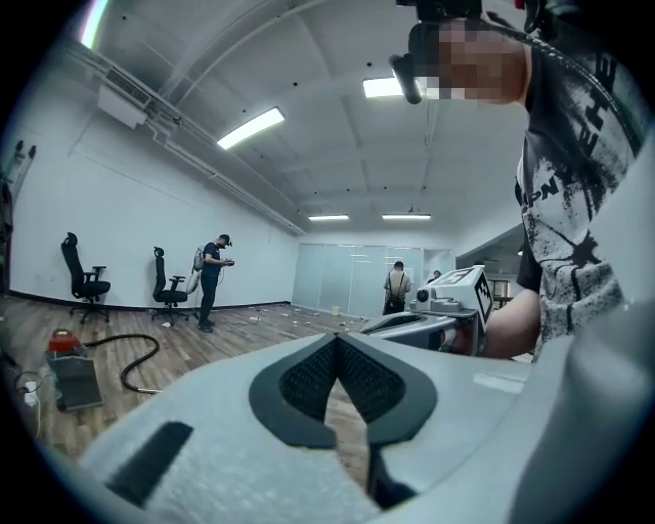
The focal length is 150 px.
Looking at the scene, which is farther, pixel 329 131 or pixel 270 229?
pixel 270 229

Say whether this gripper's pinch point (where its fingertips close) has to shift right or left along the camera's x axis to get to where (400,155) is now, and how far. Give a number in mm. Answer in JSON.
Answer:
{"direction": "right", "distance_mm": 1401}

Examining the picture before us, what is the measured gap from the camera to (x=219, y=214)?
296.0cm

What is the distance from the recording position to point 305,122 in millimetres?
2187

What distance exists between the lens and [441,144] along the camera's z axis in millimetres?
2125

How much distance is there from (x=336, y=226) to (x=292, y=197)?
1.749 m

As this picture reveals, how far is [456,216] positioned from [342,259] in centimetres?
385.5

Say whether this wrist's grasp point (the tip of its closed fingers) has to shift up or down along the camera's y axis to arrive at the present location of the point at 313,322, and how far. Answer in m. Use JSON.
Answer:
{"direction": "down", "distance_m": 1.435}

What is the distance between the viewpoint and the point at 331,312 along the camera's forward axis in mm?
4720

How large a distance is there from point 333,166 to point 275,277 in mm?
3586

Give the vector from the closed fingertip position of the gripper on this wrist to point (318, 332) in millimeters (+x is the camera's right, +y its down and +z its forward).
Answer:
(-233, 1373, 2727)

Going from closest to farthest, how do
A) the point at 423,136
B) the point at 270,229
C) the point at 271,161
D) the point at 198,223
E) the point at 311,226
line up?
the point at 423,136 → the point at 198,223 → the point at 271,161 → the point at 270,229 → the point at 311,226

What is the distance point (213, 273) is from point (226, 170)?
219.5 cm

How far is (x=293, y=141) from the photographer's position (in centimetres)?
265.1

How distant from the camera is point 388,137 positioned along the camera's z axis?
2320 millimetres

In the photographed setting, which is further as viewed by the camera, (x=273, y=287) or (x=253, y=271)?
(x=273, y=287)

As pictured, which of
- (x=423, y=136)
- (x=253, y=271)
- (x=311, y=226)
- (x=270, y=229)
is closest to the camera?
(x=423, y=136)

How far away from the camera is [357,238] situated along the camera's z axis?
491.6 cm

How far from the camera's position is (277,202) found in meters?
4.221

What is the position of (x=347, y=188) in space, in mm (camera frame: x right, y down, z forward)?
(466, -1920, 4049)

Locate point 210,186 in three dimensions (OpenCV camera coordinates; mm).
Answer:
(-2567, -1538, 2662)

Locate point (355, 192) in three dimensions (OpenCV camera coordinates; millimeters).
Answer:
(708, -1851, 4157)

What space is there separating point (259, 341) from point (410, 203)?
4.759m

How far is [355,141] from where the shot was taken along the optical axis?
2.509 meters

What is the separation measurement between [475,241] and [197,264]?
18.192ft

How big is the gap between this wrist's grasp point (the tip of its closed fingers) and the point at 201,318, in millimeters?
2797
